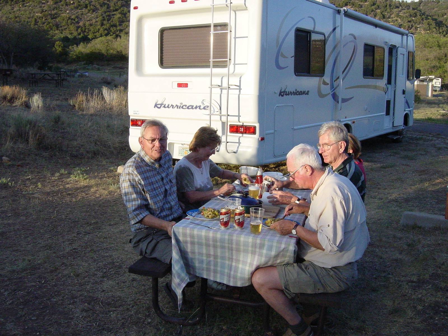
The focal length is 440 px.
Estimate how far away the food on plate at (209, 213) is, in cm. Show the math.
Opposite edges: (200, 212), (219, 214)
Physical size ≈ 12.6 cm
Size in the image = √((219 − 200)² + (214 − 212)²) = 19 px
Distance from the camera = focal length × physical size / size in the image = 440 × 12.6 / 19 = 291.8 cm
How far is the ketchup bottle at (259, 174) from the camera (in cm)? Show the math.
Opposite edges: (261, 167), (258, 184)
Physical size ≈ 14.8 cm
Size in the image = √((261 − 258)² + (184 − 167)²) = 17 px
Distance from the camera = focal length × physical size / size in the image = 440 × 14.8 / 17 = 383.1 cm
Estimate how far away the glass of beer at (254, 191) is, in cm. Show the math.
Opposite edges: (256, 183), (256, 199)
Physical size ≈ 12.5 cm
Size in the image = 199 − 183 = 16 px
Distance from the camera = focal length × physical size / size in the image = 440 × 12.5 / 16 = 343.8 cm
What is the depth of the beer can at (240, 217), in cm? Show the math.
Opposite edges: (240, 205), (239, 229)
Physical size ≈ 14.6 cm
Size in the image = √((240 − 239)² + (229 − 205)²) = 24 px
Distance from the camera = focal length × physical size / size in the image = 440 × 14.6 / 24 = 267.7 cm
